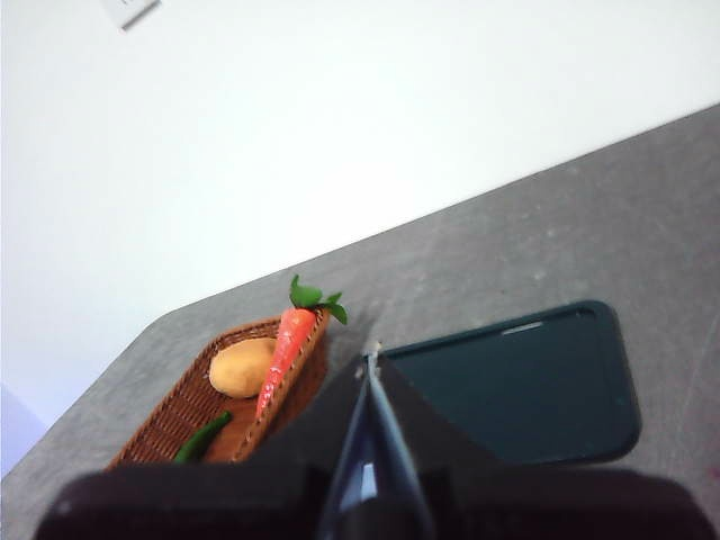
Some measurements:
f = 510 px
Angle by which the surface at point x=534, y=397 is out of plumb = 89°
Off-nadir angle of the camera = 67°
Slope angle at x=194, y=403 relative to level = 72°
